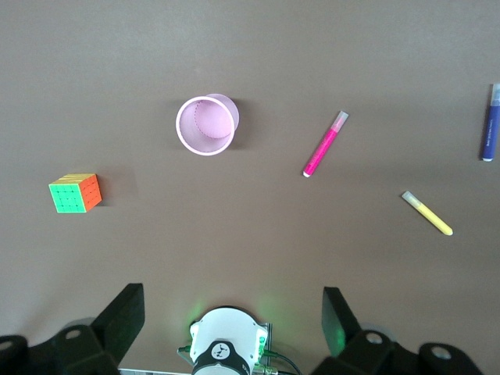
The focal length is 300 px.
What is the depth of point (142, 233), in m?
0.656
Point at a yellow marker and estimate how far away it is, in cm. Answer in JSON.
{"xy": [426, 213], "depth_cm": 58.5}
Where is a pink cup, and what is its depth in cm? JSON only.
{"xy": [206, 124], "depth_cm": 55.0}
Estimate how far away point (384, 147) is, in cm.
55.1
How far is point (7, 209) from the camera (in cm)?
65.4
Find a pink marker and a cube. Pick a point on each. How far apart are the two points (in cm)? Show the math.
Pink marker: pixel (325, 144), depth ≈ 54.7 cm
Cube: pixel (76, 192), depth ≈ 56.1 cm
Difference in the image plane ≈ 46.8 cm
Depth difference = 56.1 - 54.7 = 1.4 cm
Straight-line distance = sqrt(difference in the image plane^2 + depth difference^2) = sqrt(46.8^2 + 1.4^2) = 46.8 cm
